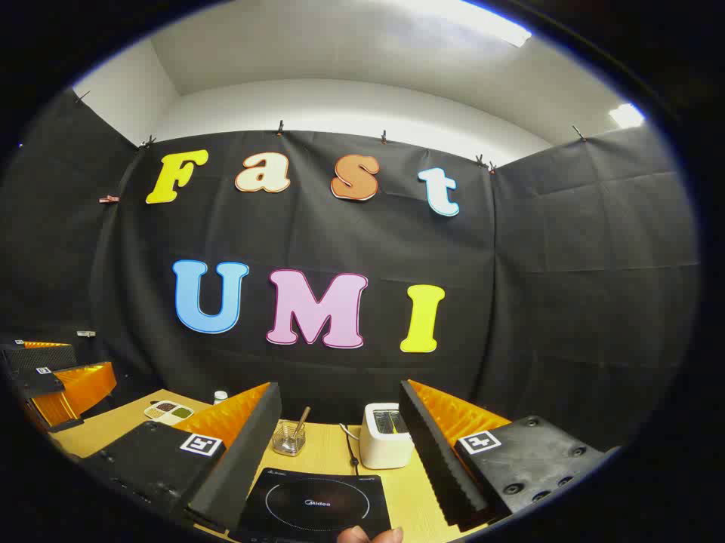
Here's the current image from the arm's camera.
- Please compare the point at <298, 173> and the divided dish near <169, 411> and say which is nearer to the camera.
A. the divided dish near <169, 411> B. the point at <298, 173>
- A. the divided dish near <169, 411>
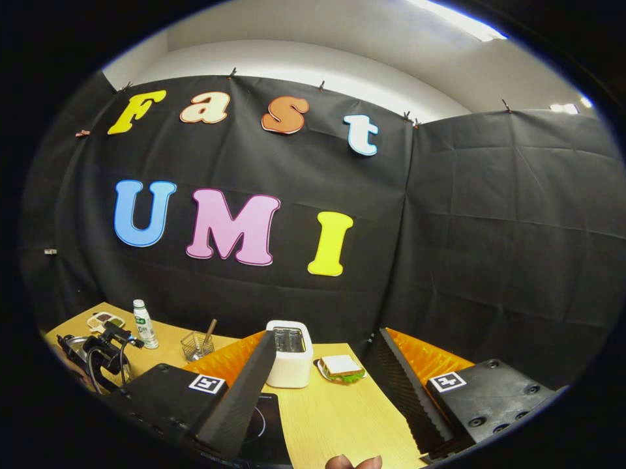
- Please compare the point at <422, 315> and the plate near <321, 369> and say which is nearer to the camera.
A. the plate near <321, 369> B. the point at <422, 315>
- A. the plate near <321, 369>
